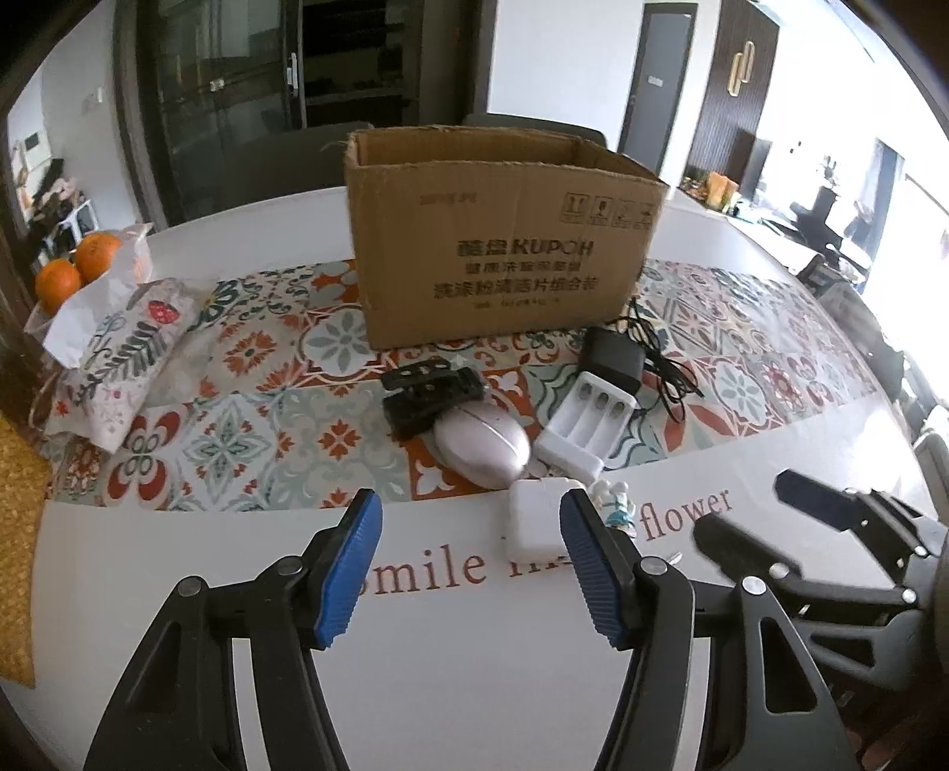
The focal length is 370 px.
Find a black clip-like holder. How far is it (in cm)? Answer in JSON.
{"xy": [430, 386], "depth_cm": 23.2}
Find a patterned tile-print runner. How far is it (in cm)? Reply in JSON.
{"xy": [261, 413], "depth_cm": 24.2}
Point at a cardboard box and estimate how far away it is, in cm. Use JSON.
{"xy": [482, 231], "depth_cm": 21.6}
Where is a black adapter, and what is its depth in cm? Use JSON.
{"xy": [614, 357], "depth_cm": 26.3}
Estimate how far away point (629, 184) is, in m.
0.202
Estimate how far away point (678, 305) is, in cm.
37.0
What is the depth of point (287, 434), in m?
0.234
